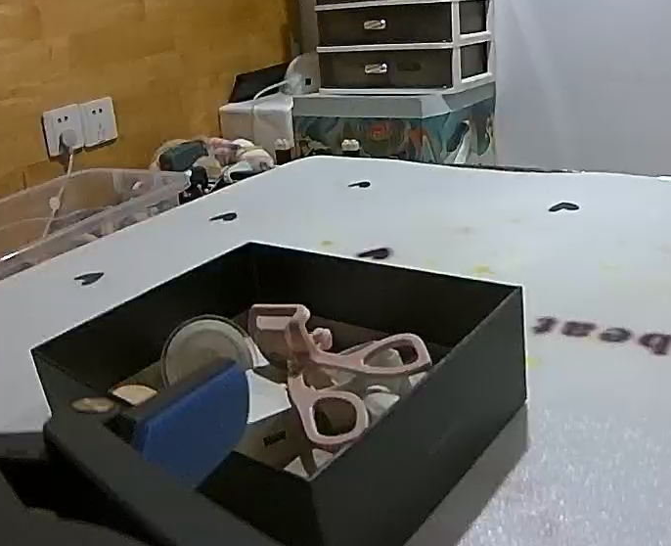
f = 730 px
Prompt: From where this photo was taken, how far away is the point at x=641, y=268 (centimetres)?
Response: 51.7

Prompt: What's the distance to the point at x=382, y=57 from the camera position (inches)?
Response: 56.3

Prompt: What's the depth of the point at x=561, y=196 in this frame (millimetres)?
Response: 702

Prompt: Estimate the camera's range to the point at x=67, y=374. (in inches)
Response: 13.0

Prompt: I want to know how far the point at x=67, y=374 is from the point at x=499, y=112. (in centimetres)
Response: 137.4

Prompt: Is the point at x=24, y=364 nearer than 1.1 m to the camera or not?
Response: yes

